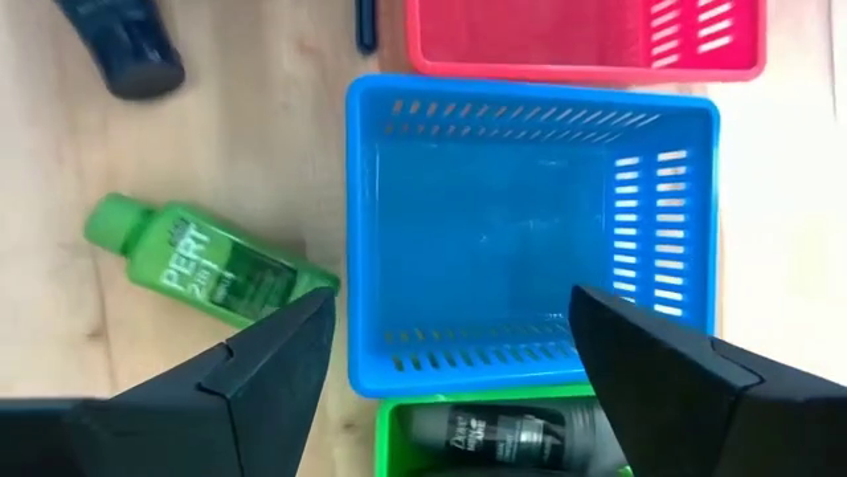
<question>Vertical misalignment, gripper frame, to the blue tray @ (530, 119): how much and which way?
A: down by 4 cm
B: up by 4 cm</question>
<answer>B</answer>
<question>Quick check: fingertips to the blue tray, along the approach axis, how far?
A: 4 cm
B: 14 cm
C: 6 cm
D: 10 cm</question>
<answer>D</answer>
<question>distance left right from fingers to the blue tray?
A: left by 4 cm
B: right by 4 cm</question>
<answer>B</answer>
